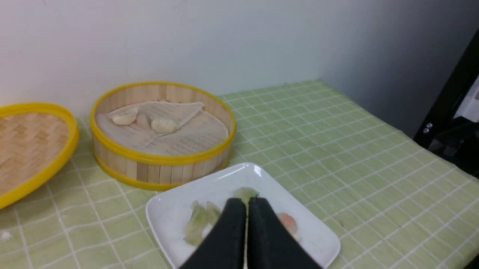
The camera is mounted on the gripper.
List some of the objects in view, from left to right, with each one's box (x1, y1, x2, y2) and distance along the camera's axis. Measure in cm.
- woven bamboo steamer lid: [0, 103, 79, 209], 54.5 cm
- bamboo steamer basket: [91, 81, 236, 191], 53.6 cm
- white steamer cloth: [96, 101, 229, 156], 67.1 cm
- white dumpling: [110, 107, 138, 126], 63.1 cm
- white dumpling: [136, 112, 150, 129], 64.0 cm
- white square plate: [146, 163, 340, 268], 51.4 cm
- white dumpling: [151, 117, 180, 133], 63.1 cm
- green dumpling: [183, 201, 208, 236], 49.4 cm

